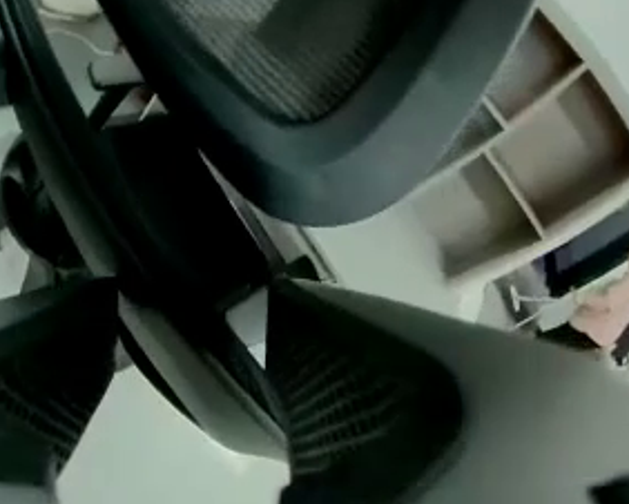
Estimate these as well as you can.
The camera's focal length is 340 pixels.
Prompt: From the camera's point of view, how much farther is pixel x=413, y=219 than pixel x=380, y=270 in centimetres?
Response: 19.5

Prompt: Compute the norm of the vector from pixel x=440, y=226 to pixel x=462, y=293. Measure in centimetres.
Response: 19.6

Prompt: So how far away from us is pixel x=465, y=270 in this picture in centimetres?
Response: 100.3

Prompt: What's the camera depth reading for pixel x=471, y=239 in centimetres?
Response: 98.9

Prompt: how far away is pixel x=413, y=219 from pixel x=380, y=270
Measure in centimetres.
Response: 26.9

